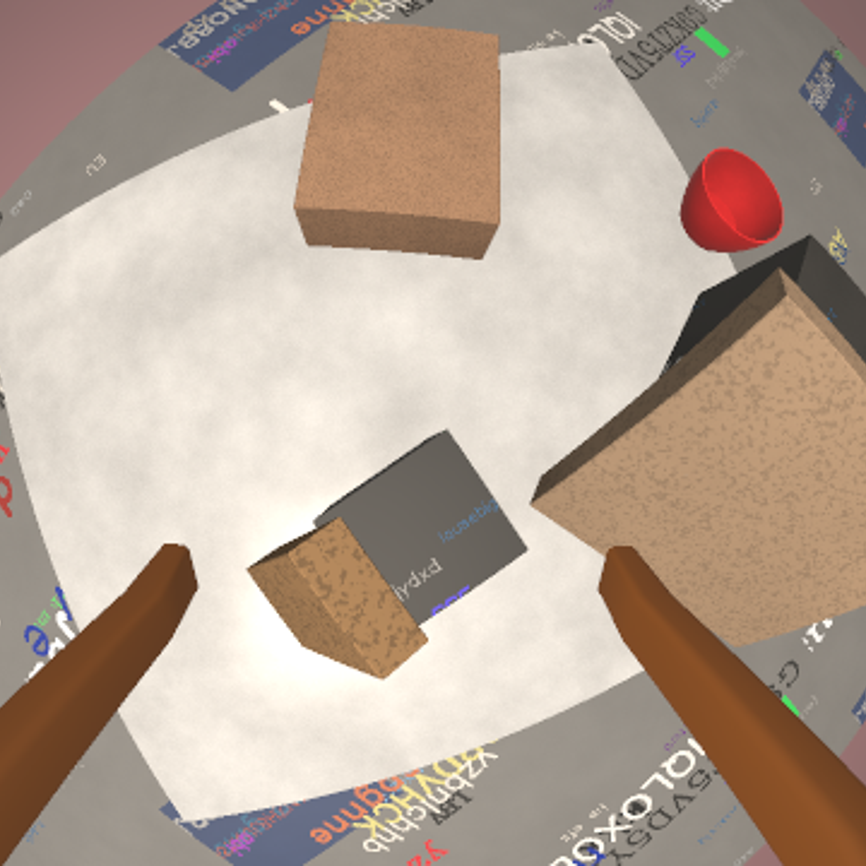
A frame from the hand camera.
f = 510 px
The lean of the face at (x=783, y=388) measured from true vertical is 32°.
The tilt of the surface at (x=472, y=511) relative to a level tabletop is 0°.
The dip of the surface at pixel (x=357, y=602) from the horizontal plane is 27°.
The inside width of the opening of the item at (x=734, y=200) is 55 millimetres.
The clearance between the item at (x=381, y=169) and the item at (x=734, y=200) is 109 millimetres.
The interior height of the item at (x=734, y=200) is 36 millimetres.
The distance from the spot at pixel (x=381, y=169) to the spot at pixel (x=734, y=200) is 215 millimetres.
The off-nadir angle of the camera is 6°.
